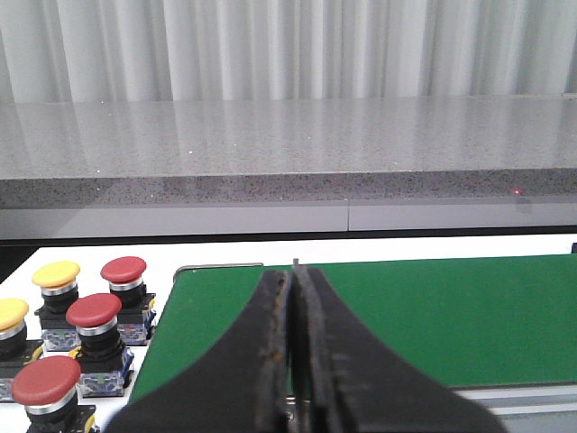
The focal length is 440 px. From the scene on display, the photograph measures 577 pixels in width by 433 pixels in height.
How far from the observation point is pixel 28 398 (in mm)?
253

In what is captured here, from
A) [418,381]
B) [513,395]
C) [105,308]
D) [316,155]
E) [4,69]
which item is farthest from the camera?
[4,69]

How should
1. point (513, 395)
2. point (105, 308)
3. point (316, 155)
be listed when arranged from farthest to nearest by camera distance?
point (316, 155), point (105, 308), point (513, 395)

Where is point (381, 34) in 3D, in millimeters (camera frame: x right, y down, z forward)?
(224, -392, 1079)

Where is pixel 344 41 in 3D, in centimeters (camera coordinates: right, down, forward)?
(13.4, -37.5, 107.1)

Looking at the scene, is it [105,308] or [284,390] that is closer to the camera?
[284,390]

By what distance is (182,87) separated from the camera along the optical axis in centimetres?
105.5

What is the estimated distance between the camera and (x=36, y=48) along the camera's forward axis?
1022 millimetres

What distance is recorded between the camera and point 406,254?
1.811 ft

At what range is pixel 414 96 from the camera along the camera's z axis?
3.521 feet

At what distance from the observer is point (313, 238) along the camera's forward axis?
603 millimetres

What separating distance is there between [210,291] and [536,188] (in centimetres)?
44.5

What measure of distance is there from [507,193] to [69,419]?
53.2cm

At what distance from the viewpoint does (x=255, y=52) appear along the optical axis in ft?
3.446

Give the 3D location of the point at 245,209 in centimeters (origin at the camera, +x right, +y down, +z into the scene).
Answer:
(-5.8, 1.8, 58.3)

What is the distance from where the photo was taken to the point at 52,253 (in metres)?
0.574

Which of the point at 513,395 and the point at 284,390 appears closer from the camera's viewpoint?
the point at 284,390

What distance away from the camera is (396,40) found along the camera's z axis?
3.556ft

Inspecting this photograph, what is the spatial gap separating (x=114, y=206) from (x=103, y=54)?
607 mm

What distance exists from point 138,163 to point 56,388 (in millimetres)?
391

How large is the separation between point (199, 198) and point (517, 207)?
0.419 meters

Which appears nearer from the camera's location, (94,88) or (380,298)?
(380,298)

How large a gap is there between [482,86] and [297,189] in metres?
0.804
